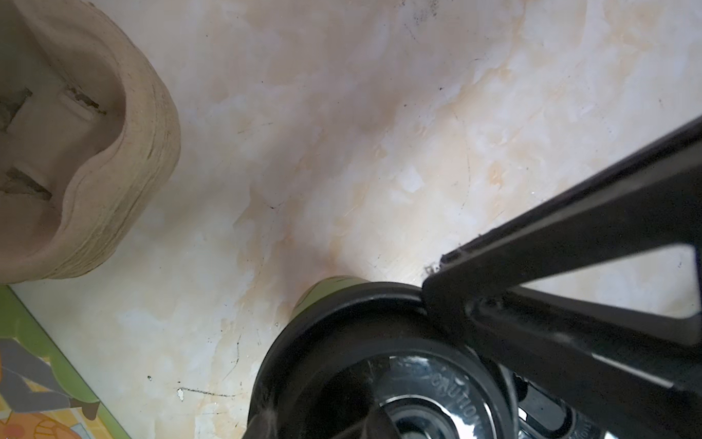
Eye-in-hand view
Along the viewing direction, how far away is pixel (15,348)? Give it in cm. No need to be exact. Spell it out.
sixteen centimetres
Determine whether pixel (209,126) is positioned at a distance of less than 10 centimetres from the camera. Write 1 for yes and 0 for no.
0
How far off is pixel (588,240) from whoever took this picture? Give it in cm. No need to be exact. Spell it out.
seven centimetres
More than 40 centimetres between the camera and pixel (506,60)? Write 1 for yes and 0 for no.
0
